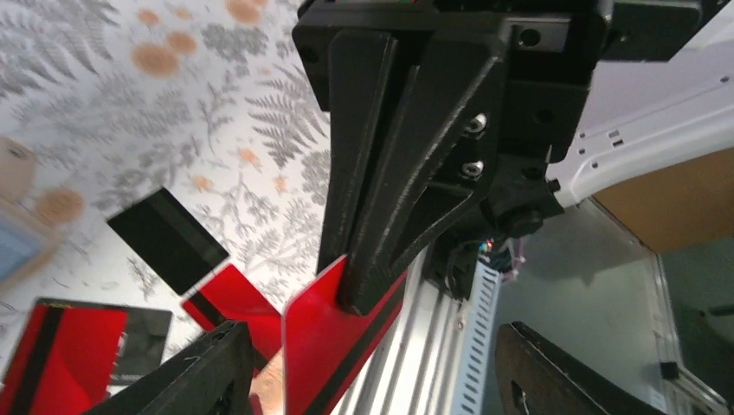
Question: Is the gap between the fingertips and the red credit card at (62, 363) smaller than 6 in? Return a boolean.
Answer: false

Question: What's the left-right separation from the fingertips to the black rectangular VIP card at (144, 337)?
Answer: left 6.7 in

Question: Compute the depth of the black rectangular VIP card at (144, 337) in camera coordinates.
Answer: 10.8 in

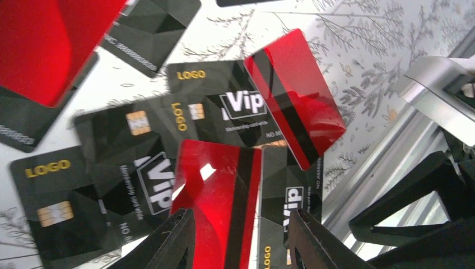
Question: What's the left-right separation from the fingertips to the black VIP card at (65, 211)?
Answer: left 3.2 in

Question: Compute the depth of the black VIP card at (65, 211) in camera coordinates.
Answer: 4.3 in

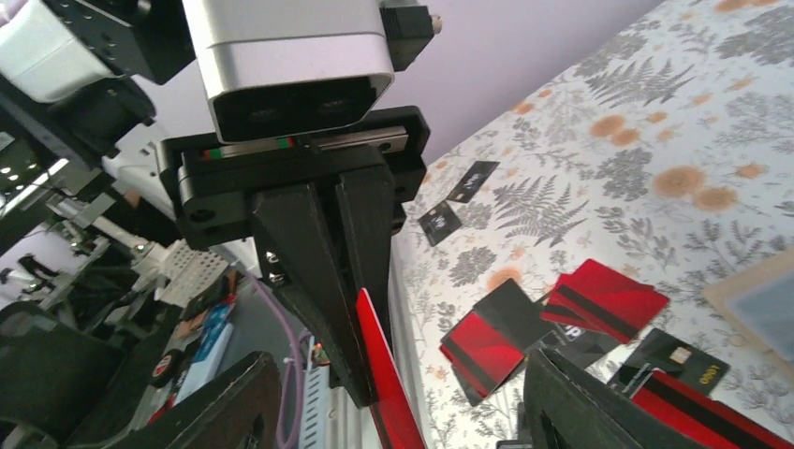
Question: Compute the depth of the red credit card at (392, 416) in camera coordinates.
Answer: 5.0 in

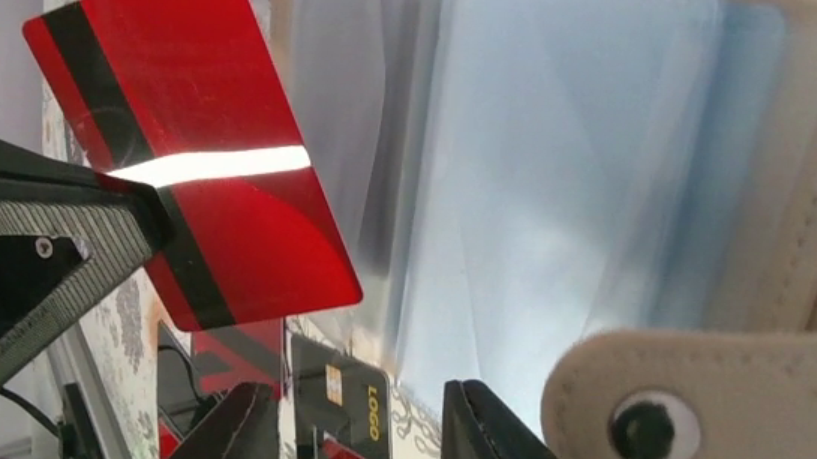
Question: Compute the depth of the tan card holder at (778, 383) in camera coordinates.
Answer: 2.9 in

